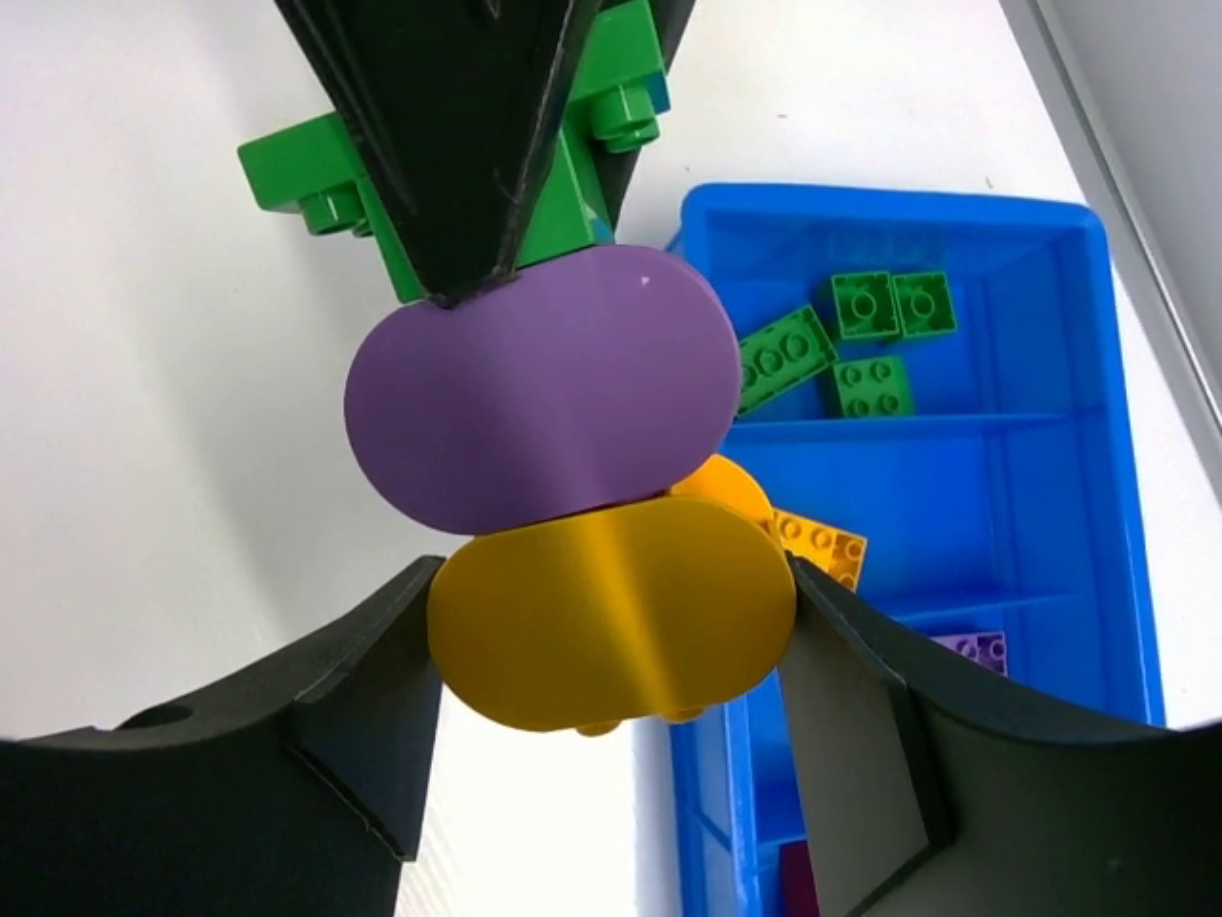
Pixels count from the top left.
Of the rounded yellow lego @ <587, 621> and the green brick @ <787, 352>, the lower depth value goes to the rounded yellow lego.
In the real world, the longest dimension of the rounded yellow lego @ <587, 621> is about 6.1 cm.
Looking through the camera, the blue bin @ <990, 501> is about 39.2 cm away.
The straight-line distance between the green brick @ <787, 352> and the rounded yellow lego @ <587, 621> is 26.5 cm.
